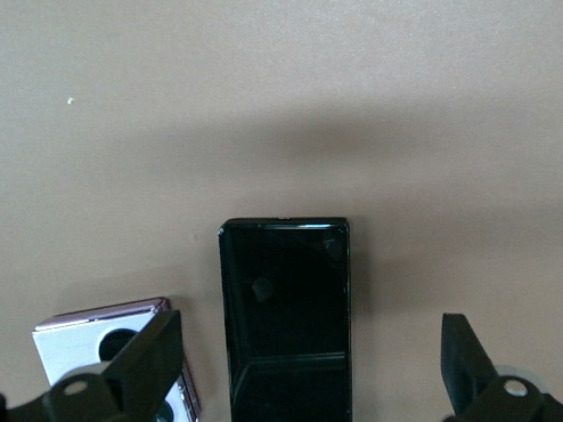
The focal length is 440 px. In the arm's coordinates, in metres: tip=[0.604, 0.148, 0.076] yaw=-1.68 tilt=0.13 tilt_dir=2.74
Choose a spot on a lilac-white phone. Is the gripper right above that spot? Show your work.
Lilac-white phone: at (102, 342)
Going straight down, the gripper lands at: (326, 243)
Gap right in the picture: about -0.126 m
Gap up in the picture: about -0.056 m
Picture right, in the arm's axes = (cos(yaw), sin(yaw)) = (cos(-1.68), sin(-1.68)) = (-0.109, -0.994)
Picture up, in the arm's axes = (-sin(yaw), cos(yaw)) = (0.994, -0.109)
Move = gap right * picture right + gap up * picture up = -0.126 * (-0.109, -0.994) + (-0.056) * (0.994, -0.109) = (-0.042, 0.131) m
New position = tip + move = (0.604, 0.148) + (-0.042, 0.131) = (0.562, 0.279) m
Distance to move = sqrt((-0.042)^2 + 0.131^2) = 0.138 m
Lined up (within 0.02 m)? 0.138 >= 0.02, so no
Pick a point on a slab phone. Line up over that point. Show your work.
Slab phone: at (286, 315)
Going straight down, the gripper lands at: (326, 243)
Gap right in the picture: about -0.022 m
Gap up in the picture: about -0.043 m
Picture right, in the arm's axes = (cos(yaw), sin(yaw)) = (cos(-1.68), sin(-1.68)) = (-0.109, -0.994)
Picture up, in the arm's axes = (-sin(yaw), cos(yaw)) = (0.994, -0.109)
Move = gap right * picture right + gap up * picture up = -0.022 * (-0.109, -0.994) + (-0.043) * (0.994, -0.109) = (-0.040, 0.027) m
New position = tip + move = (0.604, 0.148) + (-0.040, 0.027) = (0.564, 0.175) m
Distance to move = sqrt((-0.040)^2 + 0.027^2) = 0.048 m
Lined up before moving (within 0.02 m)? 0.048 >= 0.02, so no
